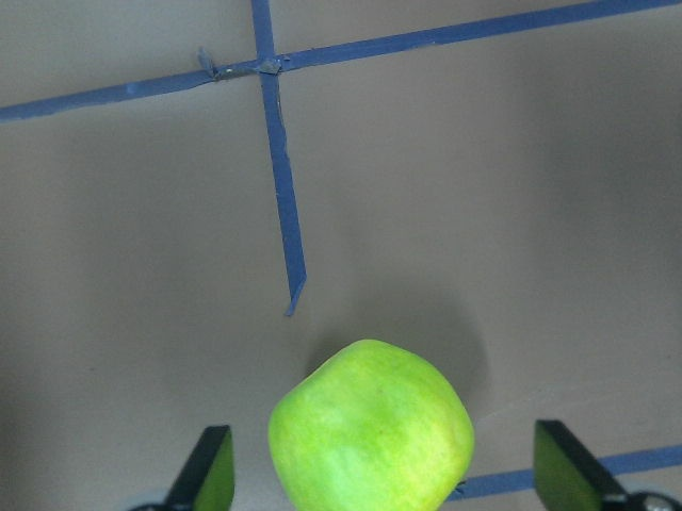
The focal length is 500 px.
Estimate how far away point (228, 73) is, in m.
0.272
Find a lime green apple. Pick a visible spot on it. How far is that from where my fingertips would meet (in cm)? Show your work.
Where the fingertips would meet: pixel (380, 435), depth ≈ 16.0 cm
Lime green apple: pixel (373, 433), depth ≈ 19.8 cm
Forward = object depth - fingertip depth = 19.8 - 16.0 = 3.8 cm
Right of the fingertips ≈ 0.0 cm
Down from the fingertips ≈ 1.3 cm
Straight-line distance = √(forward² + right² + down²) = √(3.8² + 0.0² + 1.3²) = 4.0 cm
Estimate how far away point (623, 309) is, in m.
0.253
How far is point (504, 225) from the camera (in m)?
0.259
